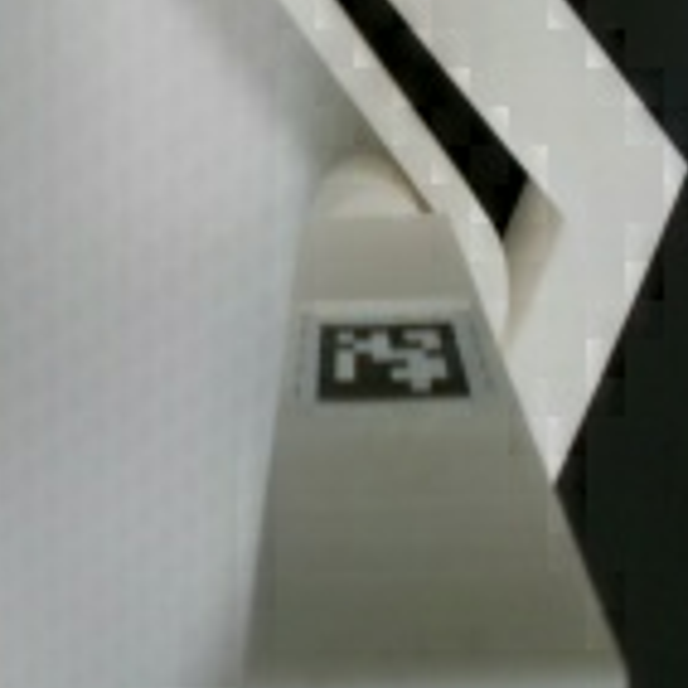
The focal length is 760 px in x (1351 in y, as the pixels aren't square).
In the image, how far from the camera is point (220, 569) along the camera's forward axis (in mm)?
205

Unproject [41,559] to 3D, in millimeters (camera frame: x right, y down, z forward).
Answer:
(-79, 32, 201)

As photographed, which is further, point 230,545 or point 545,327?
point 230,545

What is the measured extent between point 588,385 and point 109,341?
0.117 m

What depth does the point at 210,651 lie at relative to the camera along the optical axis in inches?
8.21

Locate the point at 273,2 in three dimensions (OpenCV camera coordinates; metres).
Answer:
(-0.016, -0.045, 0.181)

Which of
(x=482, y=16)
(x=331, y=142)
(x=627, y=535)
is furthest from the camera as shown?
(x=627, y=535)

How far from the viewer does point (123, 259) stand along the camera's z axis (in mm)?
189

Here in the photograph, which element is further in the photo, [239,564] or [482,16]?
[239,564]

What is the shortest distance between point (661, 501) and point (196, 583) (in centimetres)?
12.9

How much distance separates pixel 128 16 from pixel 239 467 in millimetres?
68

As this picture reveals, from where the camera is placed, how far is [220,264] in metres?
0.191

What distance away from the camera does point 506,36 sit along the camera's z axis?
0.529ft

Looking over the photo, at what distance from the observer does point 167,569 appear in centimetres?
20.4

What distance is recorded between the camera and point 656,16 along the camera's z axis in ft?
0.621

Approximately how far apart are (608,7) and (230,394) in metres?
0.109

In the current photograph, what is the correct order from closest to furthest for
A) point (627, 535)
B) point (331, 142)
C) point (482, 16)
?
1. point (482, 16)
2. point (331, 142)
3. point (627, 535)

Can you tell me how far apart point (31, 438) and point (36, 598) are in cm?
2.5

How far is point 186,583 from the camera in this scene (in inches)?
8.06

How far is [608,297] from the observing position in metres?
0.172

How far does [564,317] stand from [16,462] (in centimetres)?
13.7

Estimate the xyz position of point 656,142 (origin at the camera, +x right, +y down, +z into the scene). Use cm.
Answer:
(6.8, -2.5, 16.7)
